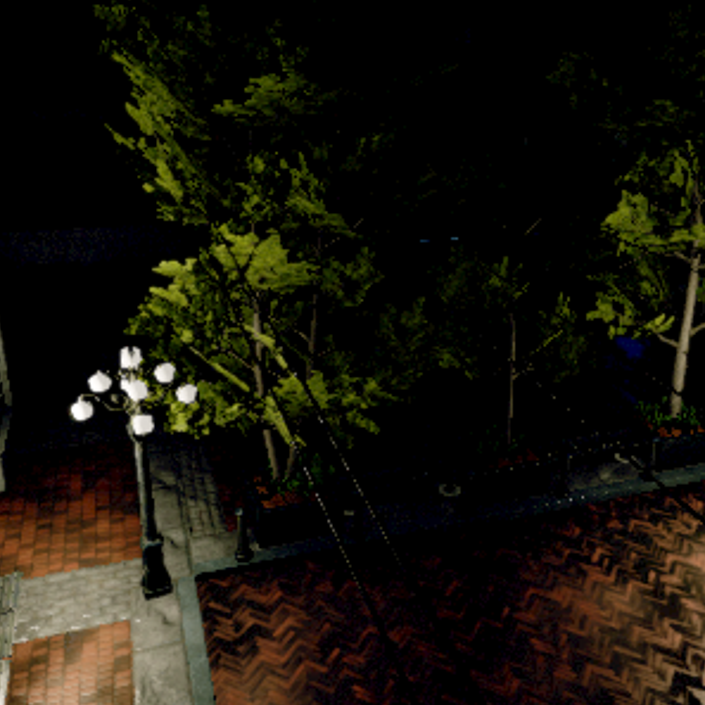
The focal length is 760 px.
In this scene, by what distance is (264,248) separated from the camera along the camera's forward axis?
9125 mm

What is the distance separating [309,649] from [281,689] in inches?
28.6

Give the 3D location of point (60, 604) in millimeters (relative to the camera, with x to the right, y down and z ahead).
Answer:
(-3960, 3457, 10774)

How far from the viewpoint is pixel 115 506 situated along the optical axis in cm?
1292

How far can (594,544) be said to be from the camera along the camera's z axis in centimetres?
1205

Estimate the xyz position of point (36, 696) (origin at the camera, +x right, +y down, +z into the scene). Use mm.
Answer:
(-3709, 4093, 9363)

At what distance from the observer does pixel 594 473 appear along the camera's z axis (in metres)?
13.7

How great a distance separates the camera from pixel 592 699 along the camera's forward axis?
30.5 feet

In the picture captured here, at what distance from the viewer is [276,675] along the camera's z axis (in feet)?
31.9

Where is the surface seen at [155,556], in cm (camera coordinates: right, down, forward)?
(-266, 281, 1069)

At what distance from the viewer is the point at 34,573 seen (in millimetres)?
11401

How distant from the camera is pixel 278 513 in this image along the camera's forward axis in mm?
11575

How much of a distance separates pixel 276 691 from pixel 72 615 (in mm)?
3087

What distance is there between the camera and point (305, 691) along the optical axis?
31.1ft

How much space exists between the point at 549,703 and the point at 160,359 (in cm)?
664
